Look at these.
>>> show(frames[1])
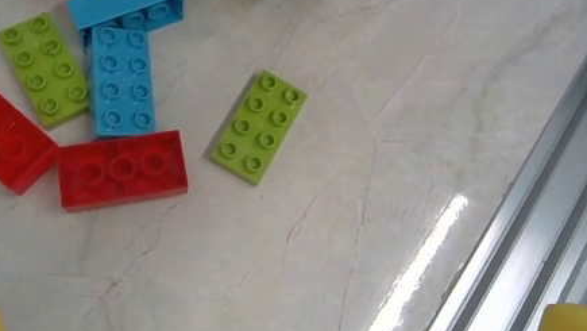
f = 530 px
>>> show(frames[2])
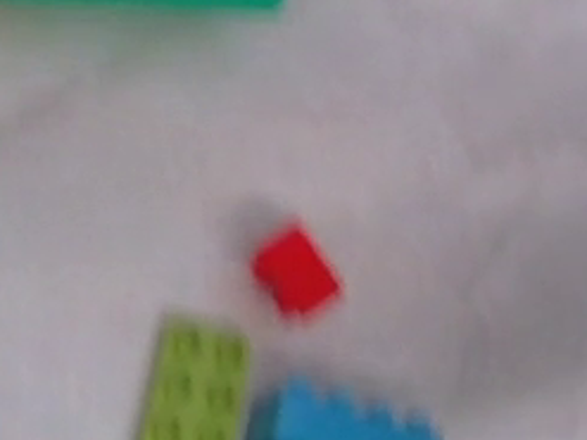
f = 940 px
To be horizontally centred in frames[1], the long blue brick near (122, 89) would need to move right.
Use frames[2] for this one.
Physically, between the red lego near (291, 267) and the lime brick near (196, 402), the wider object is the lime brick.
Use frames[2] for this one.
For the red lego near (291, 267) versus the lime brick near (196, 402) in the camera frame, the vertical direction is up.
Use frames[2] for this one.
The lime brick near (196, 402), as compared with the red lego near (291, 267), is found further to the left in the image.
